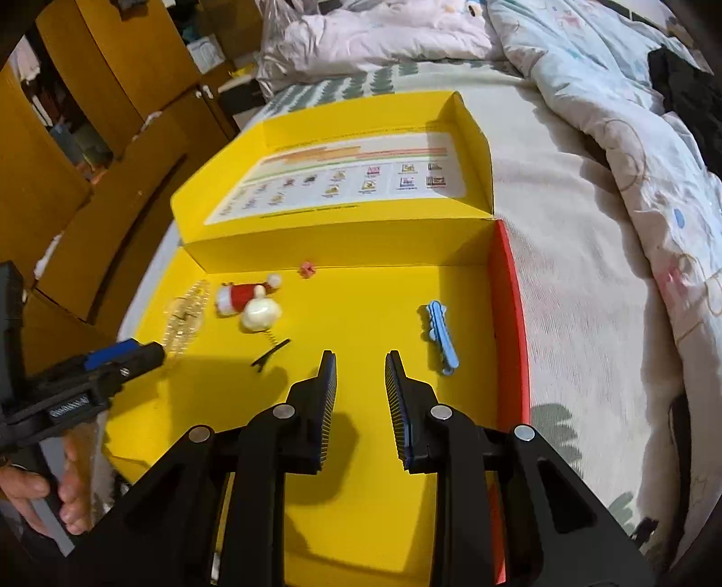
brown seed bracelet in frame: no
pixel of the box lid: x=343, y=180
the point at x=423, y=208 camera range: 21 cm
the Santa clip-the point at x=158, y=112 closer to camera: the Santa clip
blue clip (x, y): x=438, y=334
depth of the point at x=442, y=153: 27 cm
